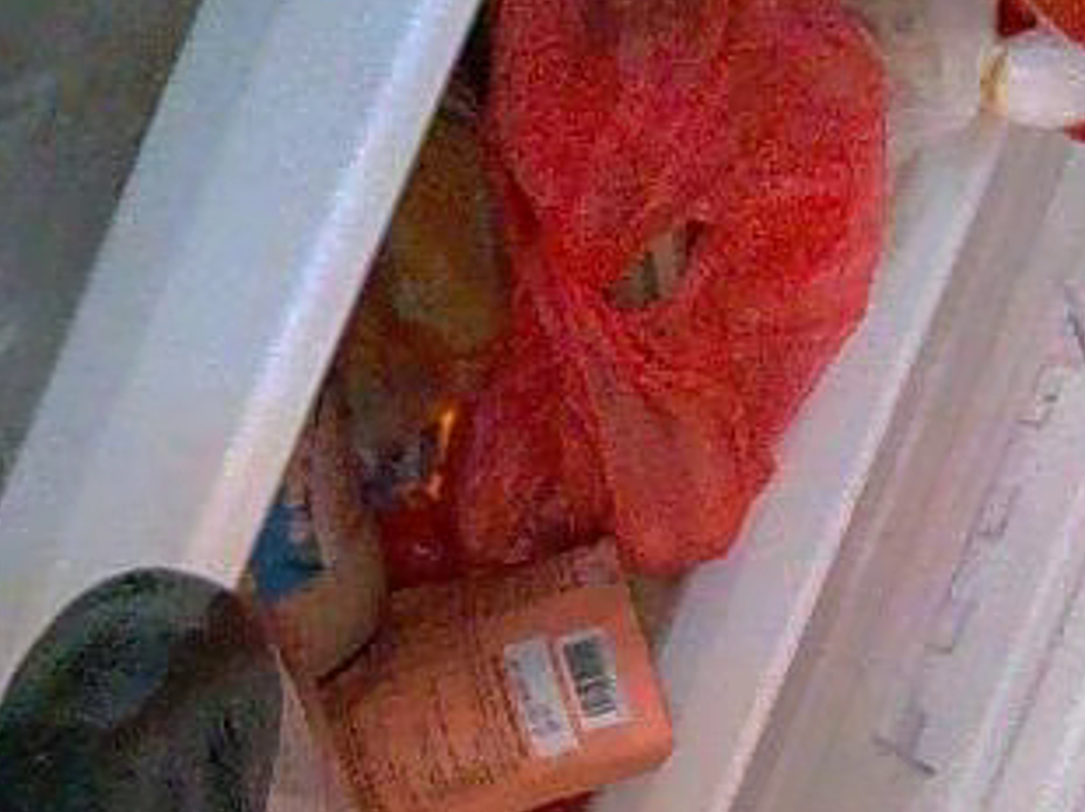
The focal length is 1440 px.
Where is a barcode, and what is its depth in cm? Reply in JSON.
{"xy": [596, 680], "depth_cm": 32.4}
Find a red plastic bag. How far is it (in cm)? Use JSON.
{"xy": [673, 166], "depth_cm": 27.0}
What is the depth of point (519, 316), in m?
0.295
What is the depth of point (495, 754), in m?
0.323
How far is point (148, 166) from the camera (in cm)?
16.6
